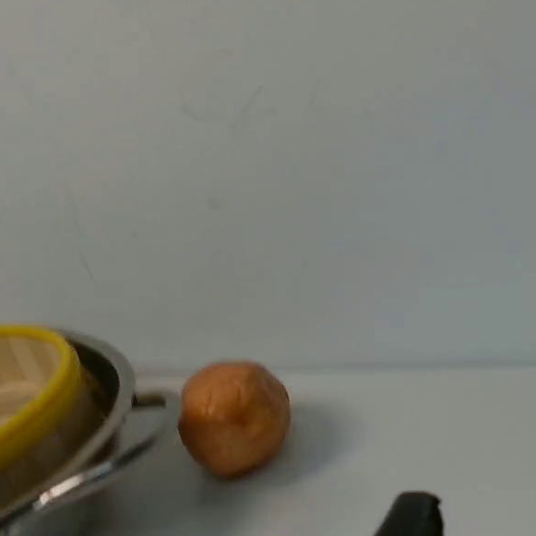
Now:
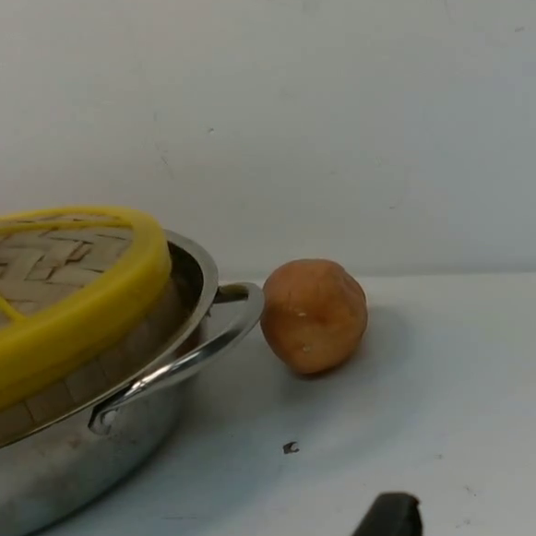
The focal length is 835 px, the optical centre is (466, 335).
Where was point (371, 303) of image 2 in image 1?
[294, 403]
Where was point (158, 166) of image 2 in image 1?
[78, 262]
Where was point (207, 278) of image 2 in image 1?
[123, 382]
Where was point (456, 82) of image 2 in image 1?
[381, 186]
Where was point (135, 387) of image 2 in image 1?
[43, 499]
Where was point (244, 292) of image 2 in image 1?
[161, 400]
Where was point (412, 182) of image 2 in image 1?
[338, 279]
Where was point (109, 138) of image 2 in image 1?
[28, 234]
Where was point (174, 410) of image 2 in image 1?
[84, 517]
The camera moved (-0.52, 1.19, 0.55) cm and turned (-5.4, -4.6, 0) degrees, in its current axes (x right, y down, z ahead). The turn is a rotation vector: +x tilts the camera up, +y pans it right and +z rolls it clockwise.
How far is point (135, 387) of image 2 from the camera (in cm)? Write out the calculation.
Match in image 1: (43, 499)
Lens distortion: small
With the camera's turn undone = (43, 499) rotated by (5.4, 4.6, 0) degrees = (129, 414)
Parallax in y = 414 − 387 = 27 px
Pixels from centre = 414 − 335 = 79 px
Depth = (focal length × move down − pixels from centre × move ahead) / parallax = (835 × 1.19 − 79 × 0.55) / 27 = (993.65 − 43.45) / 27 = 950.2 / 27 = 35.2 cm
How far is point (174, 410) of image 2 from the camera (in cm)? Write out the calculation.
Match in image 1: (84, 517)
Lens distortion: small
With the camera's turn undone = (84, 517) rotated by (5.4, 4.6, 0) degrees = (168, 431)
Parallax in y = 431 − 410 = 21 px
Pixels from centre = 431 − 335 = 96 px
Depth = (focal length × move down − pixels from centre × move ahead) / parallax = (835 × 1.19 − 96 × 0.55) / 21 = (993.65 − 52.8) / 21 = 940.85 / 21 = 44.8 cm
